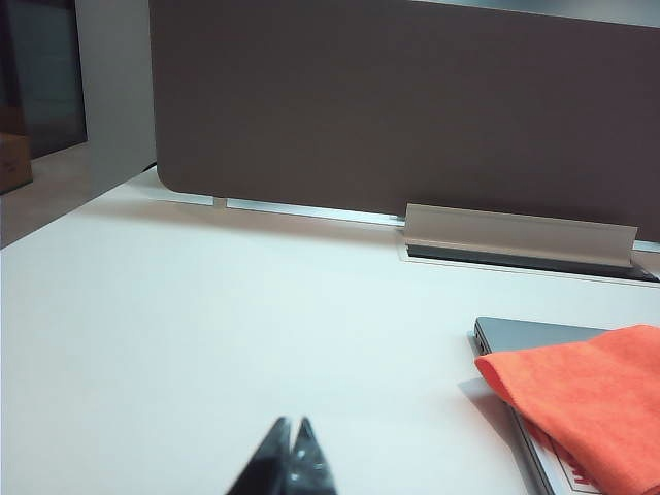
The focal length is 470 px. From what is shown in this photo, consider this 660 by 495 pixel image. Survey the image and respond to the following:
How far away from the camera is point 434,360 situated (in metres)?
0.451

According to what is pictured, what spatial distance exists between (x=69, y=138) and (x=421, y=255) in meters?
4.071

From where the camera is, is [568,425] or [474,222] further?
[474,222]

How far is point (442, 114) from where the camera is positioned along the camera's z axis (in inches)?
28.68

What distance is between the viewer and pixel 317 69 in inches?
27.94

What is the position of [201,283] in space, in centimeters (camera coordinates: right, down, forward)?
(-16.2, 4.1, 55.3)

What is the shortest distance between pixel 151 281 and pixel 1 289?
14.8 cm

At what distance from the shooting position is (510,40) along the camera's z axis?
0.681 metres

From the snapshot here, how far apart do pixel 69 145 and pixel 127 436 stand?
4.284 metres

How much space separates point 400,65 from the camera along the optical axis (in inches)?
27.62

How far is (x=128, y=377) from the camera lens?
38.7 cm

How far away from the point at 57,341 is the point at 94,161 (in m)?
2.114

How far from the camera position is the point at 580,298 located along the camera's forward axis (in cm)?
61.3

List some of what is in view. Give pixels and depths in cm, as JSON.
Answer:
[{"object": "laptop", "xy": [516, 334], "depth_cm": 46.7}, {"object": "orange rag", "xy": [593, 403], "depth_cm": 36.2}]

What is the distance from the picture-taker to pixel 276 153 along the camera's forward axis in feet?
2.524

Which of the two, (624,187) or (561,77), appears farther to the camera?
(624,187)

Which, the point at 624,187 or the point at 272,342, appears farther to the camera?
the point at 624,187

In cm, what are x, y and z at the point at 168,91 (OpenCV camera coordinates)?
(-26.7, -24.7, 73.8)
